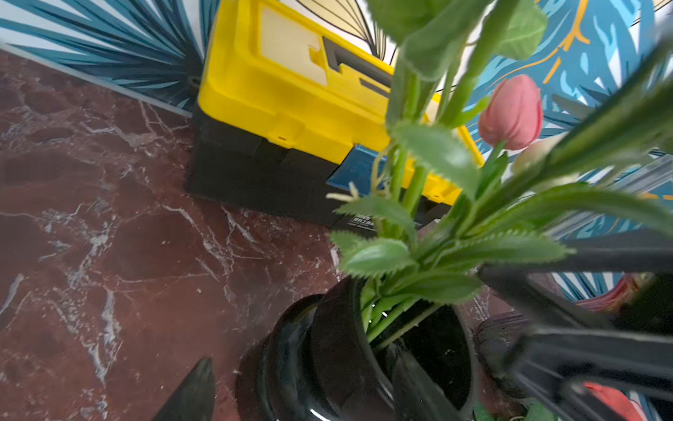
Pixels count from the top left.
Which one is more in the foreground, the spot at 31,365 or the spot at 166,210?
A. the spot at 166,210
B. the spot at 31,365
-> B
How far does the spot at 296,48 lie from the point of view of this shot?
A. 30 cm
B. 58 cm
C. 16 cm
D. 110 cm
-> A
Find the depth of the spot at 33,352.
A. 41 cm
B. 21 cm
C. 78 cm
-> B
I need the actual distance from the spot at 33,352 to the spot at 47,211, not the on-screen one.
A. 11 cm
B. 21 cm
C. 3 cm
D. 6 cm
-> A
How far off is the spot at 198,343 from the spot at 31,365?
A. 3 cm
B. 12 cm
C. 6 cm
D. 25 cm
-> B
